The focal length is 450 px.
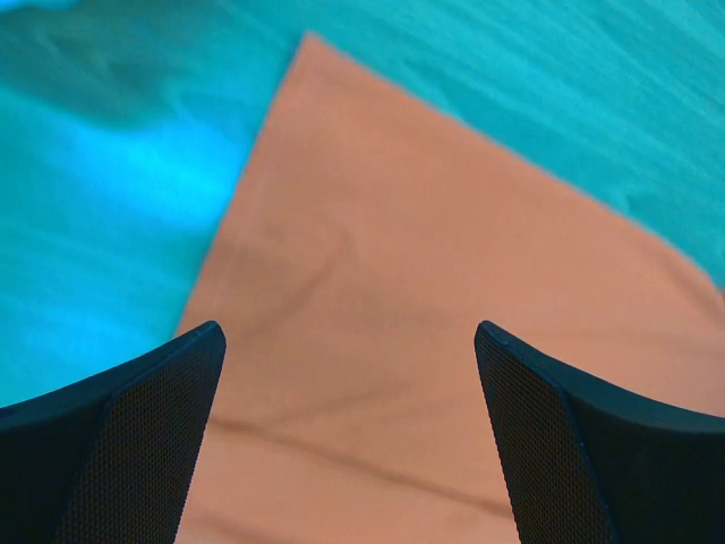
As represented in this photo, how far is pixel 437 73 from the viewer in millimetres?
268

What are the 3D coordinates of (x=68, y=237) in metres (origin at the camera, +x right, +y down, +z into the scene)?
(-0.152, -0.021, 0.225)

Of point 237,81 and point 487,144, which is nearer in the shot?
point 237,81

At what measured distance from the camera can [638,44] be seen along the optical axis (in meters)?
0.305

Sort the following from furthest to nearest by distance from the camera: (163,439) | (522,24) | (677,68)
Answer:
(677,68)
(522,24)
(163,439)

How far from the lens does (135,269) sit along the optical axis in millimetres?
235

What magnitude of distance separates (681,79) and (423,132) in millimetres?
207

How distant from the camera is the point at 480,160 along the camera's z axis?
28.2 cm

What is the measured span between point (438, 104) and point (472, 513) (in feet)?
0.914

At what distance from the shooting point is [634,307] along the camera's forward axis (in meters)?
0.331

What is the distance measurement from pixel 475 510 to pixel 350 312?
0.571ft

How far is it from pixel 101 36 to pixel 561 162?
0.918 feet

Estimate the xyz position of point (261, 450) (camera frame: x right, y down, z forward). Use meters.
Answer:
(-0.063, 0.104, 0.265)

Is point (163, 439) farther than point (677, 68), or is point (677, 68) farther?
point (677, 68)

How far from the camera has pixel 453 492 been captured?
0.306 metres

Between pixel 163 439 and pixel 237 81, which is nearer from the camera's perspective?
pixel 163 439

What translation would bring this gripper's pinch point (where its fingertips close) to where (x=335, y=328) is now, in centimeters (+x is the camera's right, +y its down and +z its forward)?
(-1.2, 1.2, 12.0)

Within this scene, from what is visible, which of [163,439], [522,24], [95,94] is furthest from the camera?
[522,24]

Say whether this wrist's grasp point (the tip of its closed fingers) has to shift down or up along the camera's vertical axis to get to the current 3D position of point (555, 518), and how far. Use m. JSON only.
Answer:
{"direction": "down", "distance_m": 0.030}

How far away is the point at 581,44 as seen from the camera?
293mm

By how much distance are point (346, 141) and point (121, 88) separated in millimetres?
119

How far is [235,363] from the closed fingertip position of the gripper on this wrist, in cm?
13.0

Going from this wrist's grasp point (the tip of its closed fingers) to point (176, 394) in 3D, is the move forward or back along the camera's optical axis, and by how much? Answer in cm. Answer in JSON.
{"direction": "back", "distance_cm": 3.6}

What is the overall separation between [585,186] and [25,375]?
35.7 centimetres

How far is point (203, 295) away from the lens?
0.808 ft

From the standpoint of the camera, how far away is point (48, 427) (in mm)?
69

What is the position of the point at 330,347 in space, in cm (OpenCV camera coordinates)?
(-2.1, 4.2, 27.0)
